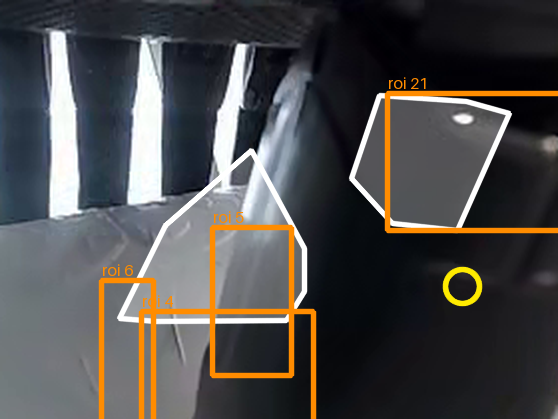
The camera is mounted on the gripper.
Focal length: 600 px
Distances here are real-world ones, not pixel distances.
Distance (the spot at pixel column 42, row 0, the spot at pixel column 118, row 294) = 0.052 m
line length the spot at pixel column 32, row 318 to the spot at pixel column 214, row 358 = 0.043 m
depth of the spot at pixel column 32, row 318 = 0.099 m
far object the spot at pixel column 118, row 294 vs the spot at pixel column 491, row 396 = The spot at pixel column 118, row 294
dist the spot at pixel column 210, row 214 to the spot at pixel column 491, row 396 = 0.065 m
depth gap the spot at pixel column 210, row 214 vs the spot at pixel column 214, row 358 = 0.040 m
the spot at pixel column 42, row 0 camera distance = 0.068 m
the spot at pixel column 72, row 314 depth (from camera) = 0.100 m
